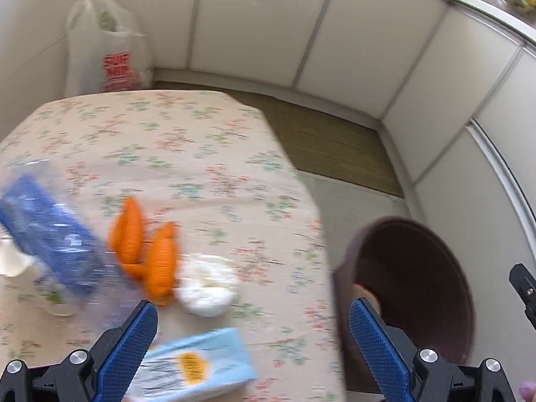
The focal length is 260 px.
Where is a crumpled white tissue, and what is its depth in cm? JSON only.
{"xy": [208, 284], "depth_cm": 22.9}
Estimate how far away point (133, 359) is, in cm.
8.1
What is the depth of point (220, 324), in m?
0.24
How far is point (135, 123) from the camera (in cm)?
35.3
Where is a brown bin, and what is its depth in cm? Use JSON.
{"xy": [421, 284], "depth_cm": 38.2}
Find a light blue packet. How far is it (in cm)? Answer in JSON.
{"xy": [192, 371], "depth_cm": 18.3}
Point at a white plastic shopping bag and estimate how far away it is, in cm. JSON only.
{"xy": [108, 48], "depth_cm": 52.6}
